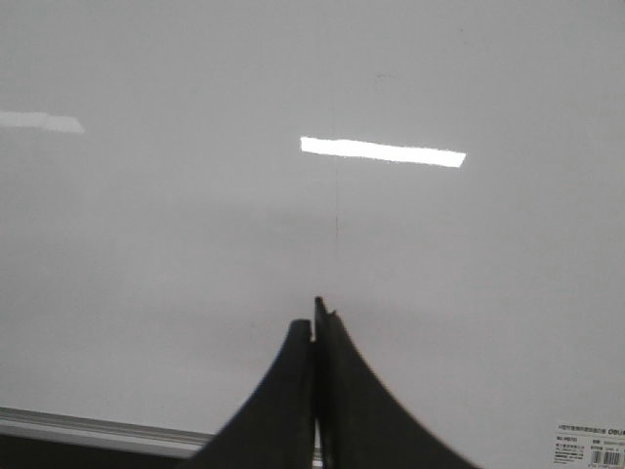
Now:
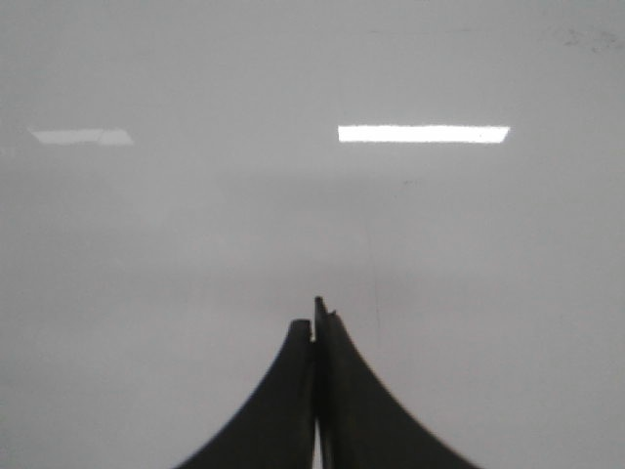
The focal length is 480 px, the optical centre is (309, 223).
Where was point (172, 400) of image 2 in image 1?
[94, 310]
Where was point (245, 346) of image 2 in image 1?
[185, 251]
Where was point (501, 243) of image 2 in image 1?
[472, 149]
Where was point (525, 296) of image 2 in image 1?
[493, 208]
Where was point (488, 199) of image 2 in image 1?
[463, 100]
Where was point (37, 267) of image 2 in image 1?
out of view
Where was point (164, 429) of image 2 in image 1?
[82, 344]
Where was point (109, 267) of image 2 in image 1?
[34, 149]
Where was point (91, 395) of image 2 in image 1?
out of view
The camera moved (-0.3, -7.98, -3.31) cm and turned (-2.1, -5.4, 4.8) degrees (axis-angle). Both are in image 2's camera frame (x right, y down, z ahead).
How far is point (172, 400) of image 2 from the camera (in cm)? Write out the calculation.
Match in image 1: (94, 310)
Lens distortion: small
Without the rotation = (94, 310) rotated by (2.1, 5.4, -4.8) degrees = (154, 304)
Parallax in y = 304 - 400 = -96 px
Pixels from centre = 304 - 223 = 81 px
Depth = (focal length * move down - pixels from centre * move ahead) / parallax = (480 * (-7.98) - 81 * (-3.31)) / (-96) = (-3830.4 - (-268.11)) / (-96) = -3562.29 / (-96) = 37.1 cm
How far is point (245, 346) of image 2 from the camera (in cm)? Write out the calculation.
Match in image 1: (185, 251)
Lens distortion: small
Without the rotation = (185, 251) rotated by (2.1, 5.4, -4.8) degrees = (234, 241)
Parallax in y = 241 - 346 = -105 px
Pixels from centre = 241 - 223 = 18 px
Depth = (focal length * move down - pixels from centre * move ahead) / parallax = (480 * (-7.98) - 18 * (-3.31)) / (-105) = (-3830.4 - (-59.58)) / (-105) = -3770.82 / (-105) = 35.9 cm
